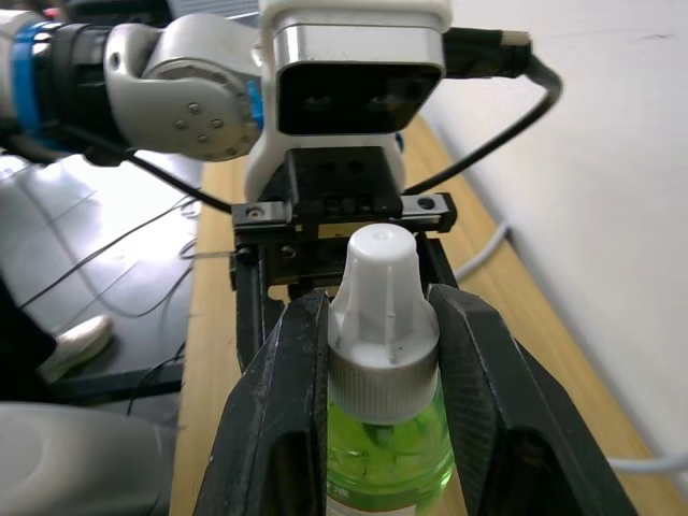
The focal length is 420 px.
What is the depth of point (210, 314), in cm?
36.9
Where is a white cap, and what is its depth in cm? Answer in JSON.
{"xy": [383, 335], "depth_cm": 8.8}
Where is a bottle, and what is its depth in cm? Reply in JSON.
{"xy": [390, 457], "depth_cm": 10.2}
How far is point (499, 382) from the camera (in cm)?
6.4
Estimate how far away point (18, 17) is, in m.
0.195
